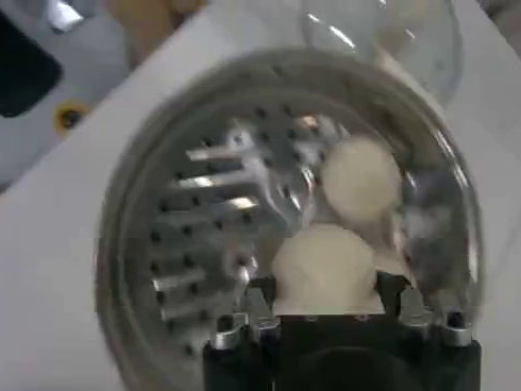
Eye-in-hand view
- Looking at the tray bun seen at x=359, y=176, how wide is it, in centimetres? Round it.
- roughly 7 cm
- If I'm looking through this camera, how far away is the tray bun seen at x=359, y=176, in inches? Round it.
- roughly 12 in
